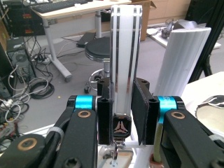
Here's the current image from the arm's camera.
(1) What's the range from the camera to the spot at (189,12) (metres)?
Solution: 2.711 m
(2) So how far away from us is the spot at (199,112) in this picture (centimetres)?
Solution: 23.8 cm
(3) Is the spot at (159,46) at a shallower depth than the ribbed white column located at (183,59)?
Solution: no
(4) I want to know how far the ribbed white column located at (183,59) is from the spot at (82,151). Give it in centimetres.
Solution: 7.7 cm
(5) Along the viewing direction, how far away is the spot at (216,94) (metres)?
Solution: 0.461 m
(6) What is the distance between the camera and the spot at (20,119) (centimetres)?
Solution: 111.8 cm
